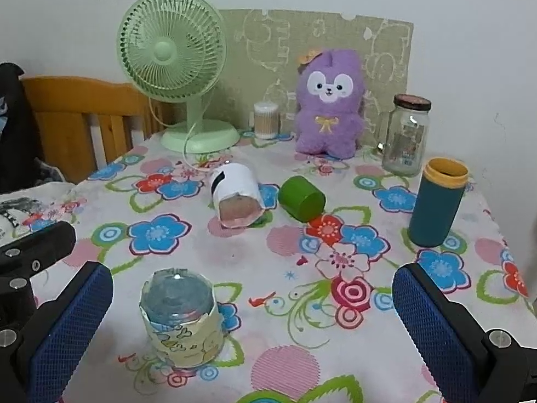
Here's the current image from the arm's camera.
Q: What's the spatial distance between the cup at pixel (x=444, y=177) and the purple plush at pixel (x=331, y=80)? Reply in plain English.
A: The cup at pixel (x=444, y=177) and the purple plush at pixel (x=331, y=80) are 34.7 cm apart.
Q: Tell me if the purple plush is wider than 20 cm.
A: No
Q: The cup at pixel (x=444, y=177) — depth? Reply in plain English.
A: The cup at pixel (x=444, y=177) has a depth from the camera of 35.1 cm.
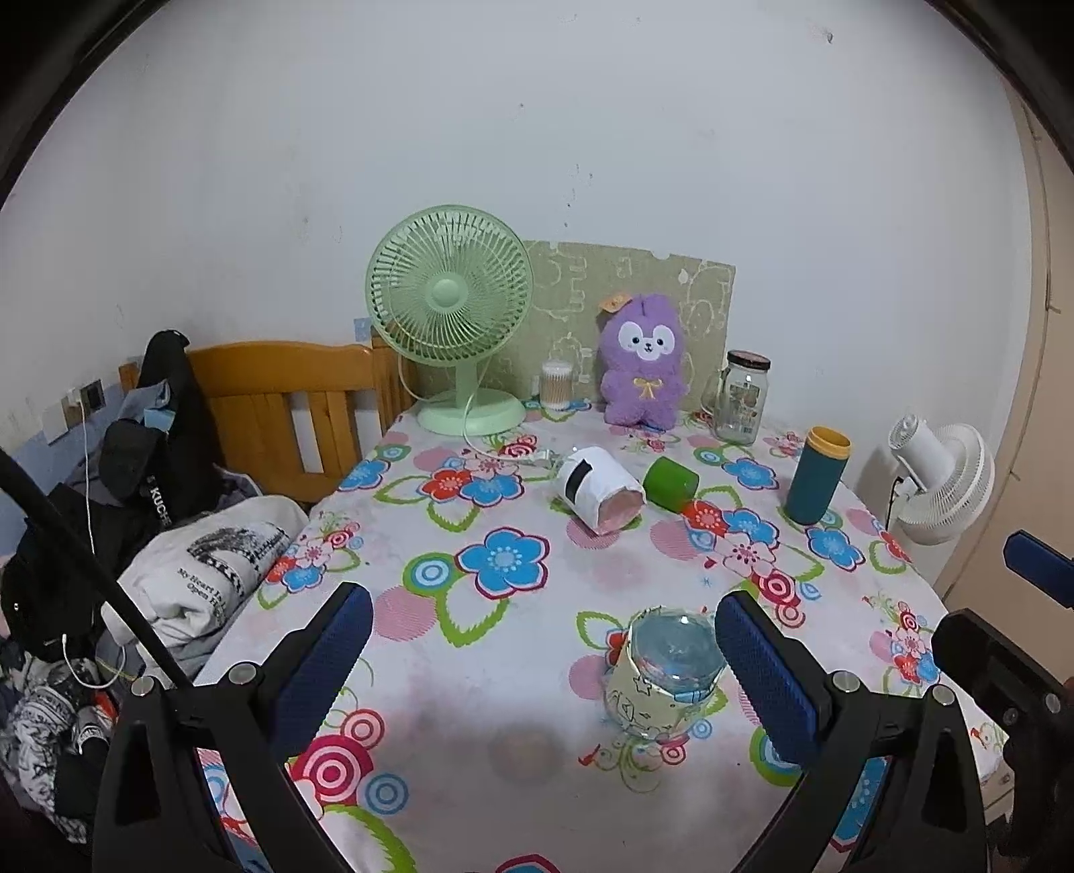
Q: What's the spatial distance between the purple plush toy at pixel (x=643, y=386) and the small green cup at pixel (x=669, y=483)? Reply in plain English.
A: The purple plush toy at pixel (x=643, y=386) and the small green cup at pixel (x=669, y=483) are 24.0 cm apart.
Q: Tell me if the small green cup at pixel (x=669, y=483) is wider than 3.6 cm.
A: Yes
Q: The purple plush toy — depth? Reply in plain English.
A: The purple plush toy has a depth from the camera of 61.7 cm.
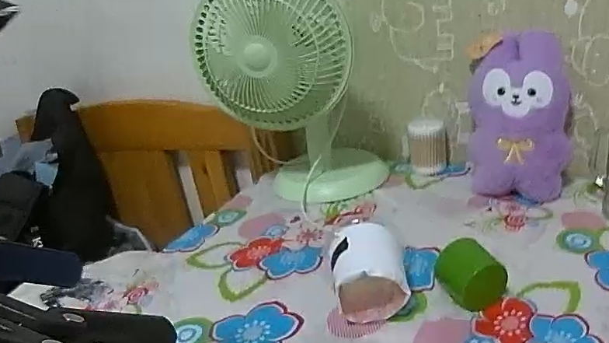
Q: What's the spatial distance between the green cup at pixel (x=472, y=275) and the purple plush at pixel (x=520, y=85)? Reply in plain English.
A: The green cup at pixel (x=472, y=275) and the purple plush at pixel (x=520, y=85) are 30.0 cm apart.
Q: Tell me if the green cup at pixel (x=472, y=275) is wider than 4.4 cm.
A: Yes
Q: The green cup at pixel (x=472, y=275) — depth? Reply in plain English.
A: The green cup at pixel (x=472, y=275) has a depth from the camera of 39.2 cm.
